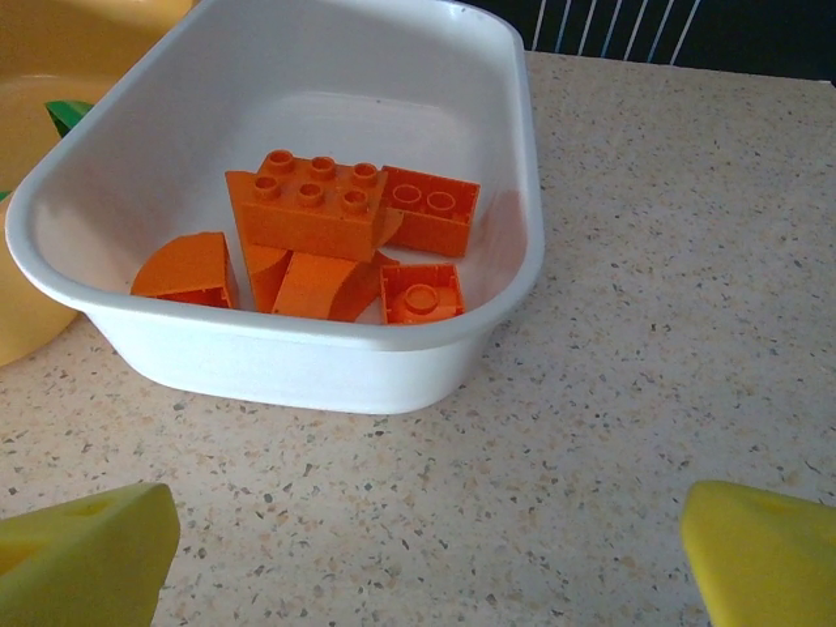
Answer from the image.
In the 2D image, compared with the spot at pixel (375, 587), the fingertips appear higher.
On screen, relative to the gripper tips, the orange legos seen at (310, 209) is higher.
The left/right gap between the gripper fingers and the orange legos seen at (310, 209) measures 4.1 cm to the left.
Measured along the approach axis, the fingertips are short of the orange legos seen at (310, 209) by 11.1 cm.
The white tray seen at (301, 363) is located 6.6 cm from the end effector's fingertips.
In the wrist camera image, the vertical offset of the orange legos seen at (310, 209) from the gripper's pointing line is 2.7 cm up.
